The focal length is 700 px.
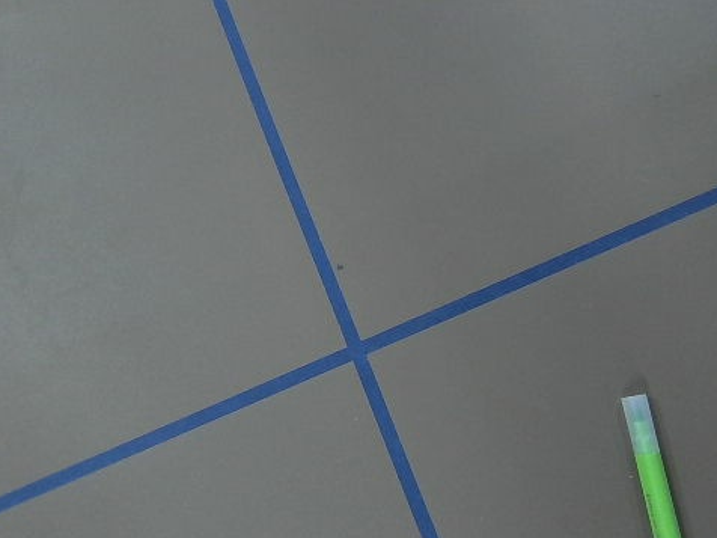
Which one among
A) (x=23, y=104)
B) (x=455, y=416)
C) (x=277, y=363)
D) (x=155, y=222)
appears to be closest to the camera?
(x=455, y=416)

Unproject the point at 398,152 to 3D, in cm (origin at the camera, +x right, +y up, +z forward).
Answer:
(2.9, 8.3, 50.0)

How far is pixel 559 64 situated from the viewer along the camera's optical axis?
491 millimetres

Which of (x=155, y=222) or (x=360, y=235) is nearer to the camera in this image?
(x=360, y=235)

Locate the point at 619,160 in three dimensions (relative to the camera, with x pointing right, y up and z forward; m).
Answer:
(0.179, 0.074, 0.469)

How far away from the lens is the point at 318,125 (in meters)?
0.516

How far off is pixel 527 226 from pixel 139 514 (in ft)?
1.077

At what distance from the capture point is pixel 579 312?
45.4 cm

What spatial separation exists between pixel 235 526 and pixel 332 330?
0.144 meters

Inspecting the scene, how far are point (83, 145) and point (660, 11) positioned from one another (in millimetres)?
438

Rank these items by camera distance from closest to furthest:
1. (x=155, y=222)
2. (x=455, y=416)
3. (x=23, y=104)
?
(x=455, y=416), (x=155, y=222), (x=23, y=104)

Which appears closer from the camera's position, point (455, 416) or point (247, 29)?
point (455, 416)

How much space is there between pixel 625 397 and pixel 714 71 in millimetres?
233

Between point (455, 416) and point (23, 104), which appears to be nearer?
point (455, 416)

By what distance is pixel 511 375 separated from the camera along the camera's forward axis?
45.4 centimetres

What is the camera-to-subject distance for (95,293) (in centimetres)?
52.2

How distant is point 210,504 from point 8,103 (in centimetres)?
35.2

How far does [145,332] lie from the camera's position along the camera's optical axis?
508mm

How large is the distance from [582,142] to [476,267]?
114 mm

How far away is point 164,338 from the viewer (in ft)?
1.655

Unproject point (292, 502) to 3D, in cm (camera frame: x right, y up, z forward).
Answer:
(-4.3, -15.4, 46.5)

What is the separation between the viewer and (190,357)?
1.635ft

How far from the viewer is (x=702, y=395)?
1.410 ft
